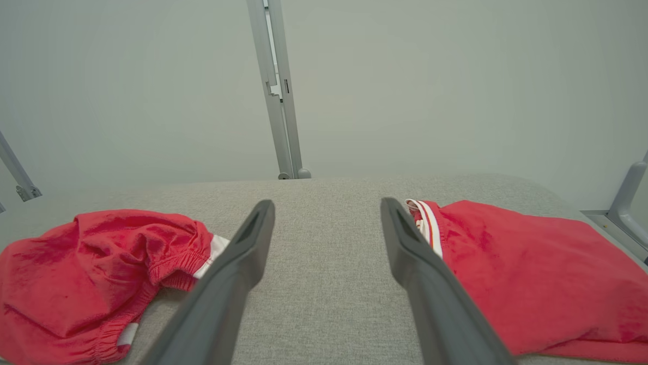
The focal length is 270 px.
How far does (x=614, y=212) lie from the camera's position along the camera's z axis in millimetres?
772

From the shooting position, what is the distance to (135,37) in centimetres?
67.9

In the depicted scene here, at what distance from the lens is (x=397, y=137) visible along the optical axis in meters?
0.747

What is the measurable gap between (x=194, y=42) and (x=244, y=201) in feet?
1.631

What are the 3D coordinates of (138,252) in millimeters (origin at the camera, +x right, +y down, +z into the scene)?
(-170, 64, 240)

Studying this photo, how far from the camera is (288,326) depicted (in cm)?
23.5

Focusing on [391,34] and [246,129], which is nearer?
[391,34]

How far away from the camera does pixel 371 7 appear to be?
24.04 inches

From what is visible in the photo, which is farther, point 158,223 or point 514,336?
point 158,223

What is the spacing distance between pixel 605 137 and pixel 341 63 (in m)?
0.709

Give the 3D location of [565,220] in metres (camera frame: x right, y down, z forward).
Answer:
(0.285, 0.045, 0.315)

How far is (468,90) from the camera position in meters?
0.671

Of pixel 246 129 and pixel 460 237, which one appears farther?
pixel 246 129

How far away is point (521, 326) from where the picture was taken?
0.197 meters

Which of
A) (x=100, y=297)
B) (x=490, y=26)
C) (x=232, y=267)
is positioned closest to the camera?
(x=232, y=267)

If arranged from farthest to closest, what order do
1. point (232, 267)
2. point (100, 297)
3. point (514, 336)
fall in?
point (100, 297), point (514, 336), point (232, 267)

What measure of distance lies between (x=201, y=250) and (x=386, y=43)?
0.616 m

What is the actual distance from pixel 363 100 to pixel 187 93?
483 millimetres

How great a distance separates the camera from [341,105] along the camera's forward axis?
722mm

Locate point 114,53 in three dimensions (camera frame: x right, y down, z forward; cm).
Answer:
(-56.6, -34.9, 70.2)

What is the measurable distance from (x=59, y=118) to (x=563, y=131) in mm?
1465

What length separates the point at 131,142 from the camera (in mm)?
827

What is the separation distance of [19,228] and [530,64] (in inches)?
42.49
